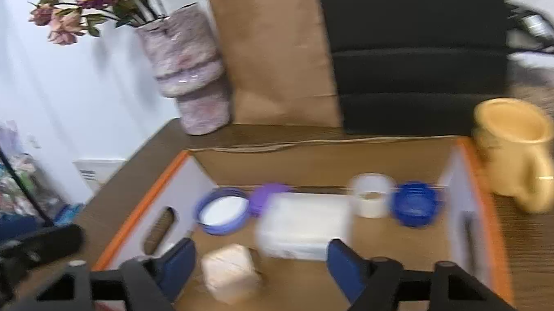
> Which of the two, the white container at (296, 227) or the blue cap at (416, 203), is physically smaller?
blue cap
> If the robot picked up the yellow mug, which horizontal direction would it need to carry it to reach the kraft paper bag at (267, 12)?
left
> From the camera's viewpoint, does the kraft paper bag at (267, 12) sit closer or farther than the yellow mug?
farther
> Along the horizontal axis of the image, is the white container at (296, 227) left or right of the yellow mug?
left
